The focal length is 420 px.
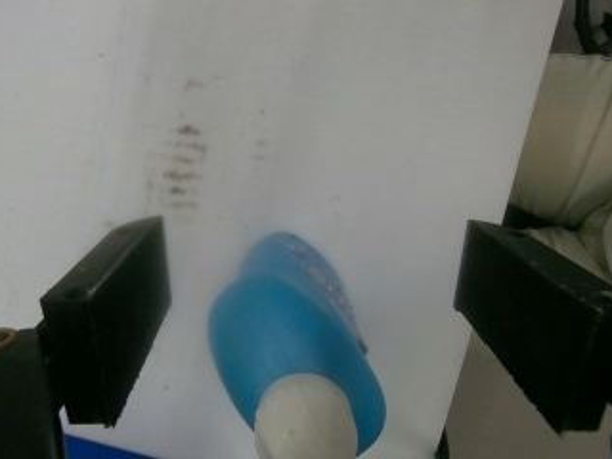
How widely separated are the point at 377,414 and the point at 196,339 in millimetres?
198

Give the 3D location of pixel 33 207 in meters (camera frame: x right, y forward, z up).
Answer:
(-0.212, 0.305, 0.017)

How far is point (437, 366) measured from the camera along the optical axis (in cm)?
32.5

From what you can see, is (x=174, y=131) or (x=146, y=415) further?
(x=146, y=415)

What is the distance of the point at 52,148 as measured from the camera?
0.301 metres

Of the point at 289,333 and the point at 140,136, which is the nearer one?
the point at 289,333

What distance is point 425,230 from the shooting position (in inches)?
12.32

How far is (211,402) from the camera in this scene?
1.067 feet

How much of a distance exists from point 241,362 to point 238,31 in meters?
0.239

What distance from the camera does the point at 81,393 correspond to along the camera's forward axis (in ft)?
0.228

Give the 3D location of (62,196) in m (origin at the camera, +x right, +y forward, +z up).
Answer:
(-0.188, 0.305, 0.026)

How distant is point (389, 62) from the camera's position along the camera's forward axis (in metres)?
0.299

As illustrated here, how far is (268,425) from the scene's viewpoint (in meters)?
0.130

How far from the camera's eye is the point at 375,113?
0.303 meters

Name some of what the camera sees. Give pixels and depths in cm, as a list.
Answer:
- bottle (287, 335): 15.3 cm

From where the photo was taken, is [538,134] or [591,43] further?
[591,43]

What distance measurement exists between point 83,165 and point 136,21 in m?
0.113

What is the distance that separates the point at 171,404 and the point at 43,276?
0.145 metres
